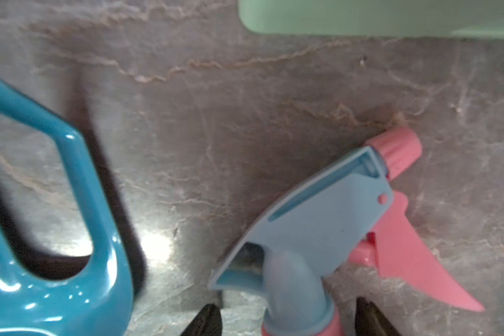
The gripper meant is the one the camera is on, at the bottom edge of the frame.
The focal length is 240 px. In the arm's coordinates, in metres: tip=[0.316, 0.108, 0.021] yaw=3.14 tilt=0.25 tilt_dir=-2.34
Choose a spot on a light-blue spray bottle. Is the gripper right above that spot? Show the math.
Light-blue spray bottle: at (317, 224)
Where the gripper would land: (286, 317)
Error right in the image ≈ 0.009 m
Error up in the image ≈ 0.039 m
Image right, in the arm's axes = (cos(yaw), sin(yaw)) = (cos(3.14), sin(3.14)) = (-1.000, 0.002)
Image up, in the arm's axes = (-sin(yaw), cos(yaw)) = (-0.002, -1.000)
Move = error right × image right + error up × image up = 0.009 × (-1.000, 0.002) + 0.039 × (-0.002, -1.000) = (-0.009, -0.039) m
Goal = tip + move = (0.316, 0.108) + (-0.009, -0.039) = (0.307, 0.069) m
Distance to move = √((-0.009)² + (-0.039)²) = 0.040 m
Lined up (within 0.02 m)? 0.040 ≥ 0.02, so no
